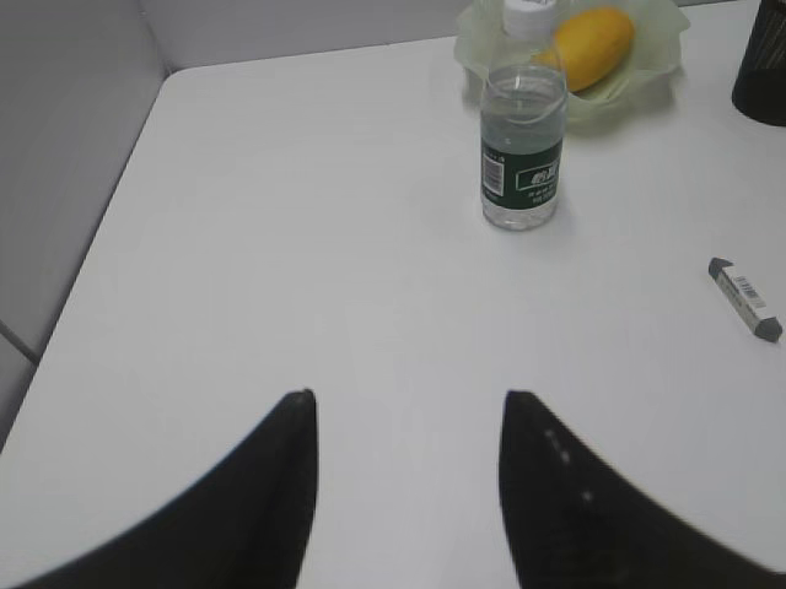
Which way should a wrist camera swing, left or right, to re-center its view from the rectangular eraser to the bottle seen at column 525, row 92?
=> left
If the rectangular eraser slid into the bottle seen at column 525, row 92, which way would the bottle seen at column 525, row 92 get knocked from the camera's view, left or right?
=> left
